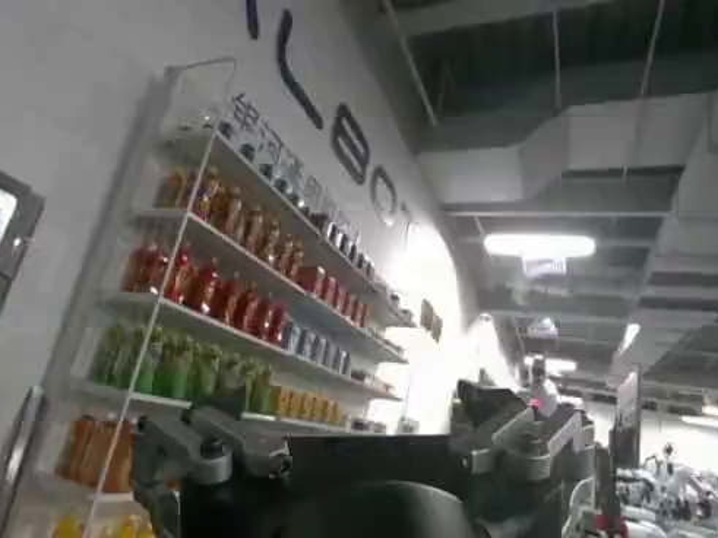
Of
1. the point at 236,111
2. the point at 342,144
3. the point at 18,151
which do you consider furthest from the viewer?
the point at 342,144

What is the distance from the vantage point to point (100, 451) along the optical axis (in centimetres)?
153.0

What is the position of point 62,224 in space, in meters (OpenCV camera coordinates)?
(-1.003, -0.151, 1.576)

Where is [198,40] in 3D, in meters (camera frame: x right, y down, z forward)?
(-0.720, -1.020, 2.134)

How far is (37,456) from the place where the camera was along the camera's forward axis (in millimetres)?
1486

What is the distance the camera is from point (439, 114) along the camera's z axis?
503.2 cm

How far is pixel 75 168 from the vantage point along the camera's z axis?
1.614m

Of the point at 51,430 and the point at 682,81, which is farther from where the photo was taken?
the point at 682,81

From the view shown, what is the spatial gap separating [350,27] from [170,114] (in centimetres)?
209.2

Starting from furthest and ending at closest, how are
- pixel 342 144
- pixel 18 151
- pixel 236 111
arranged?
pixel 342 144 → pixel 236 111 → pixel 18 151

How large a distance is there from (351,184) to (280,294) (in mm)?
1514

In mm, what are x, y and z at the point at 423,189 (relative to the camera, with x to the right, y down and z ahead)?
(690, -864, 5343)

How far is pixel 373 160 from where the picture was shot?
13.268ft

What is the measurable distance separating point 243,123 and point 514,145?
9.426 ft

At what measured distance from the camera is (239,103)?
239.9cm

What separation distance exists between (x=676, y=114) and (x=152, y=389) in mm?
4338

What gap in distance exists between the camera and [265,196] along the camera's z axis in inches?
83.20

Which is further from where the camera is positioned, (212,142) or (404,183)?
(404,183)

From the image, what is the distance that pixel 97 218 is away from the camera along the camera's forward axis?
1.698m

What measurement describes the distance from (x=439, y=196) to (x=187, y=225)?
13.977ft

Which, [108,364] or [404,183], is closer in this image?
[108,364]

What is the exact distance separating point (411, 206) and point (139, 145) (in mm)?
3456

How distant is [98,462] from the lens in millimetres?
1515
